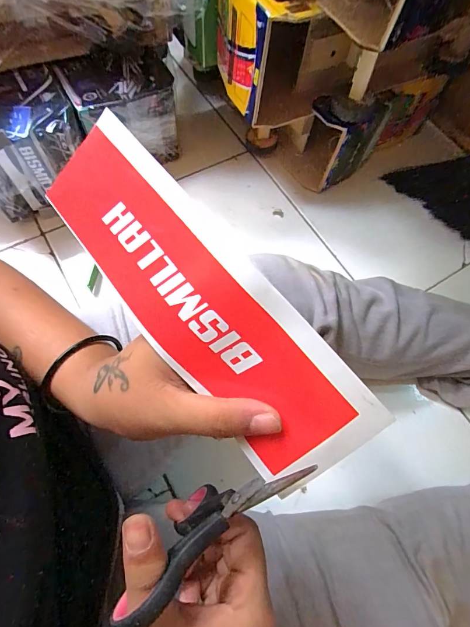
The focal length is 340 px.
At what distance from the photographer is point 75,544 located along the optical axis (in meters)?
0.279

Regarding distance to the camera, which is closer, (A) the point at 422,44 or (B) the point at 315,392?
(B) the point at 315,392

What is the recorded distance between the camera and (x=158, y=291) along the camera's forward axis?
168 mm

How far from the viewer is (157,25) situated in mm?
472

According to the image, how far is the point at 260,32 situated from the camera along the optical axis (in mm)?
388

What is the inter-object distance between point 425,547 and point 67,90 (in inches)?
27.95

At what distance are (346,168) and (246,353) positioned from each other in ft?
1.845

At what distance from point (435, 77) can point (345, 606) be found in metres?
0.750

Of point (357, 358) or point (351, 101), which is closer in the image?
point (357, 358)

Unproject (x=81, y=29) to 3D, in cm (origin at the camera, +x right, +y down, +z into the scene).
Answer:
(-21.3, -39.4, 47.3)

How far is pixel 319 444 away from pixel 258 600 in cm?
8.7

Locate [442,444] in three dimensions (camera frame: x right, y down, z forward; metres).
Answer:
(0.289, 0.182, 0.473)

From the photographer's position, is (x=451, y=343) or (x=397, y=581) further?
(x=451, y=343)

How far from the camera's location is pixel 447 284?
0.581 m

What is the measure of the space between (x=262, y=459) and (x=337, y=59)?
0.561 m

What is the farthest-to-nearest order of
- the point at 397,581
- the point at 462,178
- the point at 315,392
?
the point at 462,178, the point at 397,581, the point at 315,392

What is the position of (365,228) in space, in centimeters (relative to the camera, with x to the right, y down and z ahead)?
(23.4, -15.1, 61.0)

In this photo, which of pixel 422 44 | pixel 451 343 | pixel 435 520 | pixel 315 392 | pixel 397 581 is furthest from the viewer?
pixel 422 44

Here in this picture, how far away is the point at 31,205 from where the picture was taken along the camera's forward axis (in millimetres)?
527

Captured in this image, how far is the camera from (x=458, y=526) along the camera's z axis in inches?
13.90

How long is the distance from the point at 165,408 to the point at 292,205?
537 mm

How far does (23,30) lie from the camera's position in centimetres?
47.0

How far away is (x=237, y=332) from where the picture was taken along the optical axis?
15.9 centimetres
